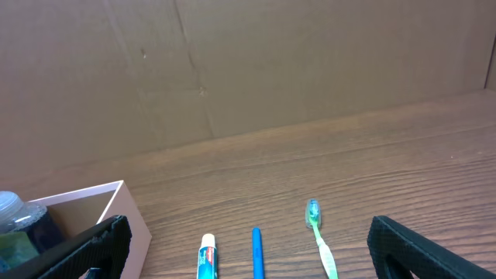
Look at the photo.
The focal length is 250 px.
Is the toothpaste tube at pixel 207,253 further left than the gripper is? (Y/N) Y
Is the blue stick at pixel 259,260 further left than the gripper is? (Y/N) N
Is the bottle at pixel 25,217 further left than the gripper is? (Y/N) Y
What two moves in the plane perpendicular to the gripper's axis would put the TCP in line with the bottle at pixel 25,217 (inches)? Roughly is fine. left: 10 inches, down: 5 inches
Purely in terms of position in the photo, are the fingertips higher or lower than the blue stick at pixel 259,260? higher
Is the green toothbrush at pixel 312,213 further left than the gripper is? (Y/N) N
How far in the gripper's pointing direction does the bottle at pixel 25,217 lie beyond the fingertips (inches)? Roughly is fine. 6 inches
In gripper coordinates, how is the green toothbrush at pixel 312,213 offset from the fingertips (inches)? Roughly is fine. right: 3 inches, down: 6 inches, forward: 7 inches
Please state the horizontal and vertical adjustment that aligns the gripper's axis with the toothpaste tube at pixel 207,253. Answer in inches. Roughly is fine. left: 2 inches, down: 7 inches
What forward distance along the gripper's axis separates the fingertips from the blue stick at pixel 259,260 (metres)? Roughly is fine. 0.13 metres
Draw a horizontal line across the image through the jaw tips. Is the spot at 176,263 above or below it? below
